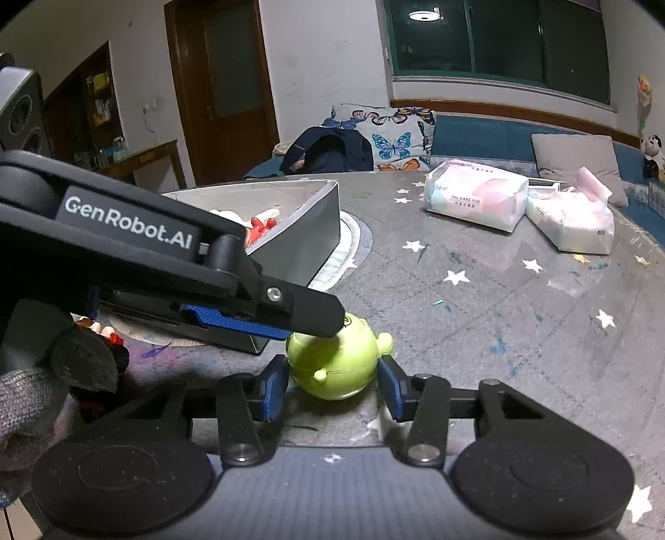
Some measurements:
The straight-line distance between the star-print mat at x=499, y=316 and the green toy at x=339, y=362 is 148 mm.
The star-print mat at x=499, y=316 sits 212 mm from the camera.
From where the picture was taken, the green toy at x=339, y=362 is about 133 mm away.
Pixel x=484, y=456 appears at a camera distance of 48 mm.
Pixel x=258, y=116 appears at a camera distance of 2155 mm.
